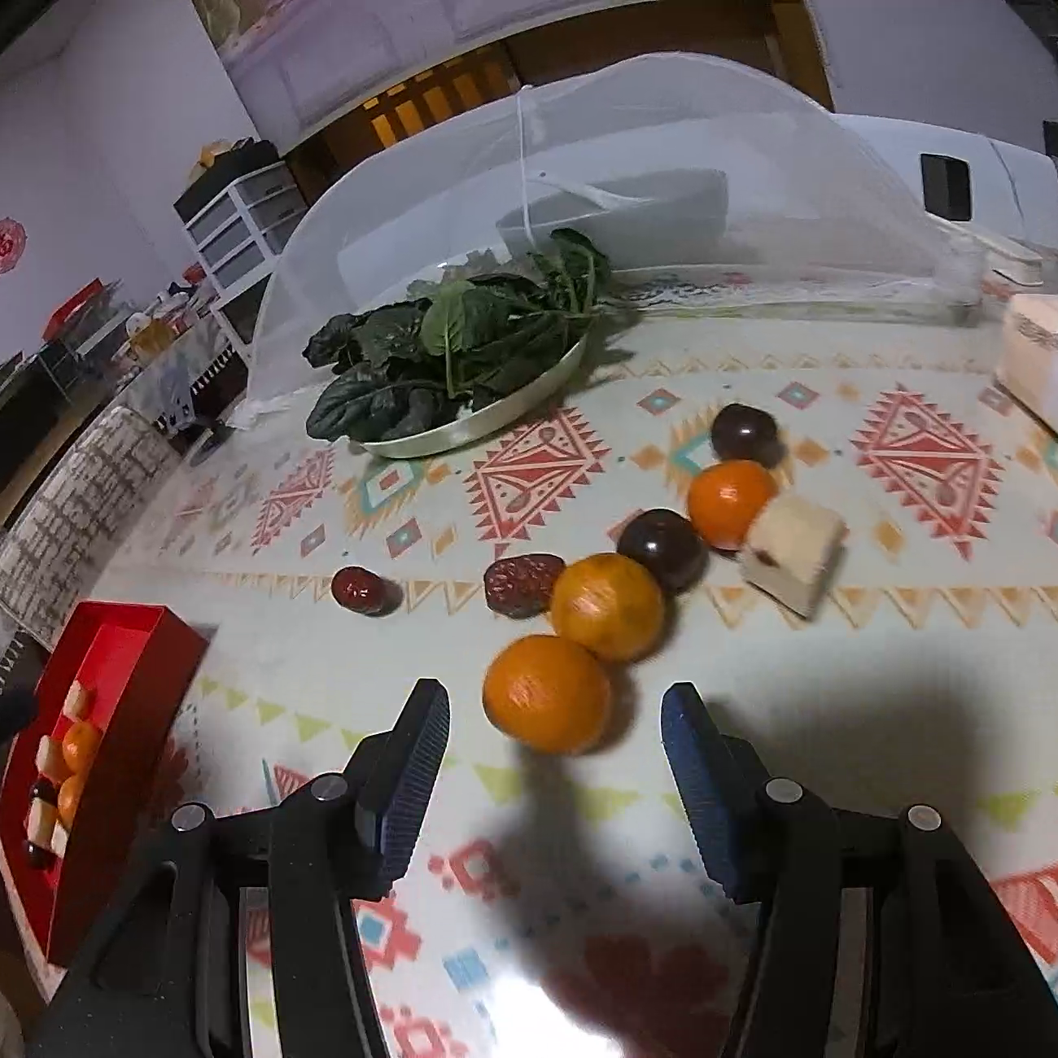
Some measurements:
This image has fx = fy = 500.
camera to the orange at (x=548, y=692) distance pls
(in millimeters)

121

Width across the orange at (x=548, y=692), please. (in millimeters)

34

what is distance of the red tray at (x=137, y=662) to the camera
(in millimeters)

192

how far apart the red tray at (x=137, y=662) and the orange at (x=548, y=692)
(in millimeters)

230

